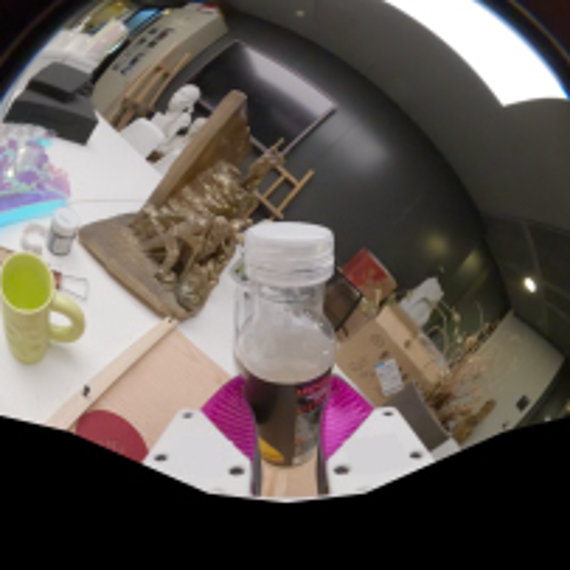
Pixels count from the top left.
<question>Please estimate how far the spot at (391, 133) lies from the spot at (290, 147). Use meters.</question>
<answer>about 1.094 m</answer>
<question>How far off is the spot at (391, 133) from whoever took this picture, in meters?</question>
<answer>about 2.006 m</answer>
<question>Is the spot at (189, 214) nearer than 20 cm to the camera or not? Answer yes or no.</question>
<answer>no</answer>
